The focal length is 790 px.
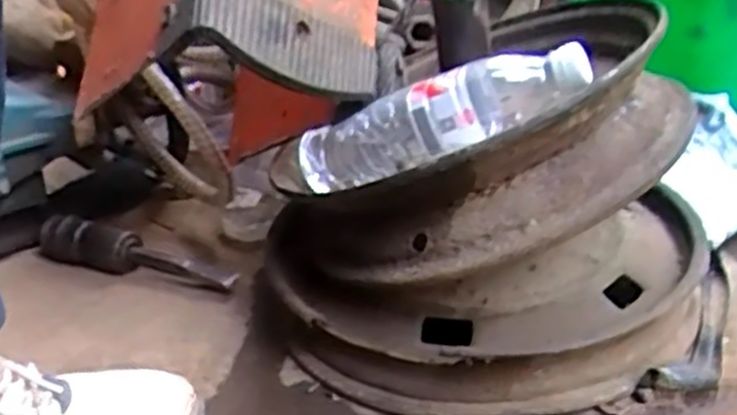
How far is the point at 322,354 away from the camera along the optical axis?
600 millimetres

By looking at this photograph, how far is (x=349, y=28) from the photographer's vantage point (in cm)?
57.3

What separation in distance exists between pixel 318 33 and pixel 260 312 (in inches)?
10.01

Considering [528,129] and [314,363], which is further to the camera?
[314,363]

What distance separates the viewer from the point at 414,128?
1.869ft

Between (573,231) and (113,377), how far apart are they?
33.1 centimetres

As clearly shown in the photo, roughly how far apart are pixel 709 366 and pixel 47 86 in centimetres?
69.4

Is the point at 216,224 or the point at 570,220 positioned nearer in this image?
the point at 570,220

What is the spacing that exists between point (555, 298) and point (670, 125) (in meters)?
0.144

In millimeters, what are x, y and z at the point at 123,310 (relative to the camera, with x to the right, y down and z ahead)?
(-223, 94, 716)

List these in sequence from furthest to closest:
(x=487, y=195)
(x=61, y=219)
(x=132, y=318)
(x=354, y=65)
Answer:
(x=61, y=219), (x=132, y=318), (x=354, y=65), (x=487, y=195)

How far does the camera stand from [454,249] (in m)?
0.519

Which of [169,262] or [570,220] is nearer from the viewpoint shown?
[570,220]

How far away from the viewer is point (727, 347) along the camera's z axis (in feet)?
1.935

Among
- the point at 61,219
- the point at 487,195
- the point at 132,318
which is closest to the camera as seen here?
the point at 487,195

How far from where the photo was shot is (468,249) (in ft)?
1.694

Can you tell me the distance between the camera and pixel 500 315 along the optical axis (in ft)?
1.845

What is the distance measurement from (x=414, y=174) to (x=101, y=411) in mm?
258

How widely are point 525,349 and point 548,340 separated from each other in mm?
17

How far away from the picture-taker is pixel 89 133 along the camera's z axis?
2.588ft

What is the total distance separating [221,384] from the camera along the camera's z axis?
1.996 ft

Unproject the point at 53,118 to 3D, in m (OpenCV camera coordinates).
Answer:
(-0.311, -0.088, 0.778)

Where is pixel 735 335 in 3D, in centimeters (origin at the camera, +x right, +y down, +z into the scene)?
(28.2, 9.8, 60.4)
